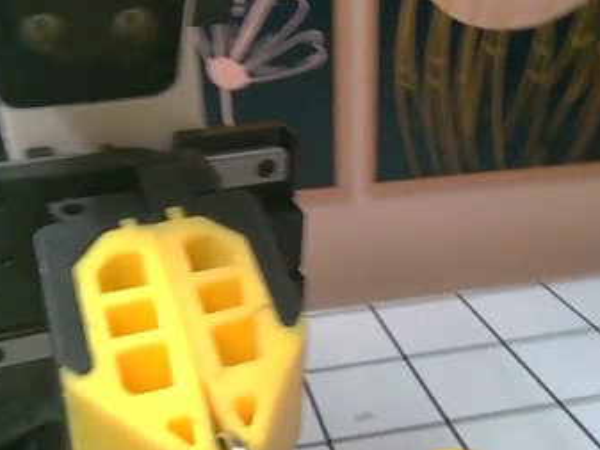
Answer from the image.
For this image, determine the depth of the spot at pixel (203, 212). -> From the lens, the spot at pixel (203, 212) is about 16.2 cm away.
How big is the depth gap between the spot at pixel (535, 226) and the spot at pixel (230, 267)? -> The depth of the spot at pixel (535, 226) exceeds that of the spot at pixel (230, 267) by 70.4 cm.
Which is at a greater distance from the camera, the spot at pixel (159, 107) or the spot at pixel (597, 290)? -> Checking the spot at pixel (159, 107) against the spot at pixel (597, 290), the farther from the camera turns out to be the spot at pixel (597, 290).
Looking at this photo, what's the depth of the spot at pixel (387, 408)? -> Measured from the camera, the spot at pixel (387, 408) is 59.3 cm away.
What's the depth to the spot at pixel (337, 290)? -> Seen from the camera, the spot at pixel (337, 290) lies at a depth of 82.1 cm.
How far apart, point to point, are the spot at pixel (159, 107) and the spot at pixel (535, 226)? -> The real-world distance between the spot at pixel (159, 107) and the spot at pixel (535, 226) is approximately 74.5 cm.
